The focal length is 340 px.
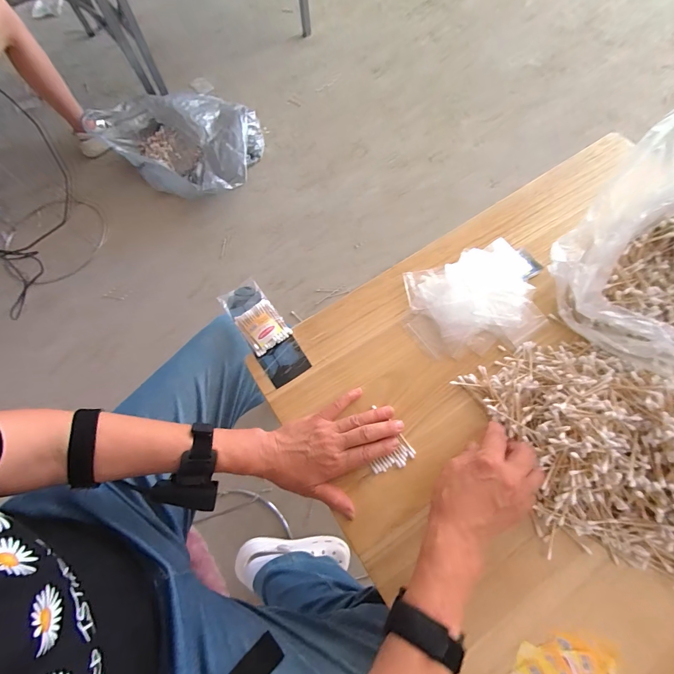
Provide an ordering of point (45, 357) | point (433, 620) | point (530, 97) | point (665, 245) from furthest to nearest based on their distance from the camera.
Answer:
point (530, 97) > point (45, 357) > point (665, 245) > point (433, 620)

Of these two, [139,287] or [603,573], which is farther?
[139,287]

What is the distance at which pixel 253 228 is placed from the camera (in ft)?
3.913

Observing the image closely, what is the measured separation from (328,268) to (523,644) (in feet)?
3.196

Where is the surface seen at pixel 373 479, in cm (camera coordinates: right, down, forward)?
(4.6, 17.8, 42.3)

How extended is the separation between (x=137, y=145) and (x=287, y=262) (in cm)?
72.2

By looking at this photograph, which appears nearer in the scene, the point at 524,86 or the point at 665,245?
the point at 665,245

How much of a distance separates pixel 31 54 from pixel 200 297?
0.824m

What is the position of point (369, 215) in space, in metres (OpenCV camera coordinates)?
(0.114, -0.427, 1.189)

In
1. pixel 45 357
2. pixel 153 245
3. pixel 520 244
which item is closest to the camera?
pixel 520 244

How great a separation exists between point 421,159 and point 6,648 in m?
1.458

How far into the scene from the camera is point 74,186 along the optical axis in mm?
1221

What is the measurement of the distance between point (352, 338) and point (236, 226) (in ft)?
2.917

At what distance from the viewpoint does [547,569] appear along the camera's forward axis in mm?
380

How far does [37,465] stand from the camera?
0.297 meters

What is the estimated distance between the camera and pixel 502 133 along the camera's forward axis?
129.9 cm

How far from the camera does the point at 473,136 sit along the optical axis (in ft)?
4.303

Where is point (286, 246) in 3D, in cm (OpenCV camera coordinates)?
(-17.5, -31.4, 117.2)

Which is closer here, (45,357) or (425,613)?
(425,613)

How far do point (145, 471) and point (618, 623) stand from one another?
1.721 ft

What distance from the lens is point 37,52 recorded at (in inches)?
38.35

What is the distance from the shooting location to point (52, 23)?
1.641m

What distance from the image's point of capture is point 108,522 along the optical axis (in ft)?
1.195
